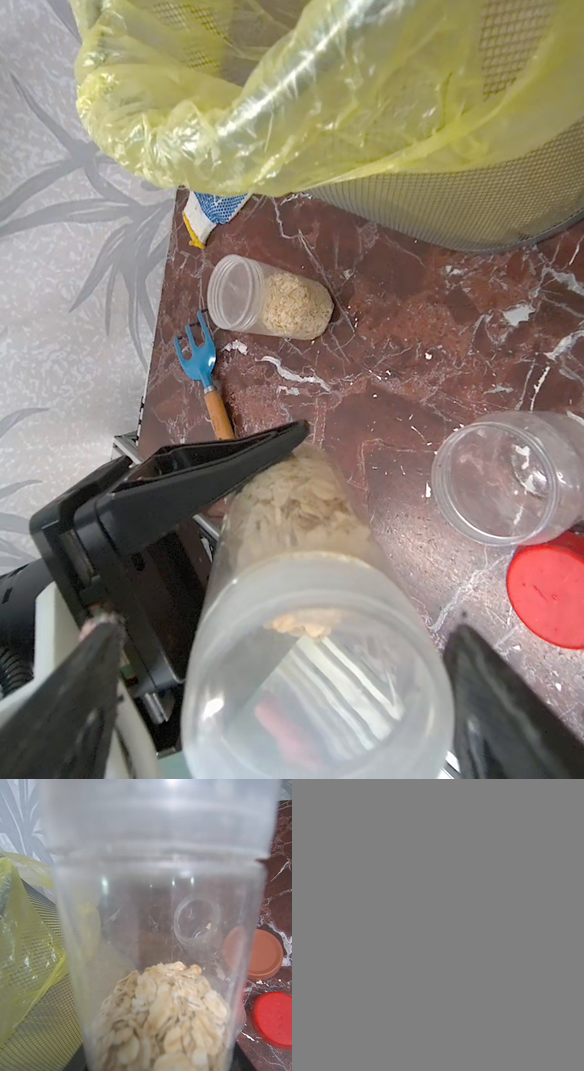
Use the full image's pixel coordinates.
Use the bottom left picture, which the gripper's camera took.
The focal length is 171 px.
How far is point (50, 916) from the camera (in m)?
0.20
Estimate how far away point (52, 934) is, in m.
0.18
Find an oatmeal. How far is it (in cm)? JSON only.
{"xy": [165, 1016], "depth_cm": 5.6}
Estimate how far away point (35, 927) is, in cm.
16.3
